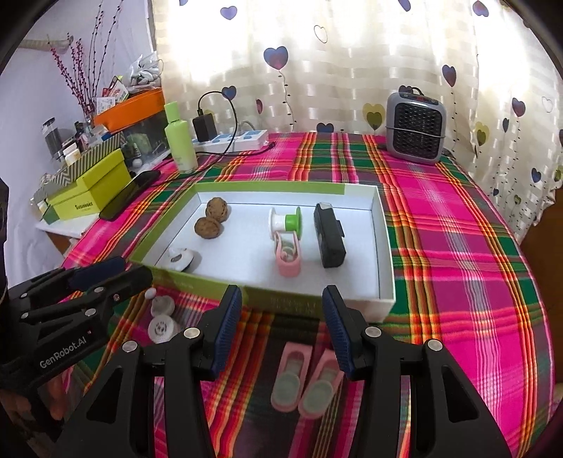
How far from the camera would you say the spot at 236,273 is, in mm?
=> 201
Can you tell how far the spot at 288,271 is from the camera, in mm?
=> 185
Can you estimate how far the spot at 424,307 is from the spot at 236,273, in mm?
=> 174
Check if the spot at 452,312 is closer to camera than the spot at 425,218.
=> yes
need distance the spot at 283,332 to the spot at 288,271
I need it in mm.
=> 53
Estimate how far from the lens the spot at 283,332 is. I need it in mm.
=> 154
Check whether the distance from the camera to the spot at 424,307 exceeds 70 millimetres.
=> yes
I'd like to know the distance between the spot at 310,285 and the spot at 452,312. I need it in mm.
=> 134
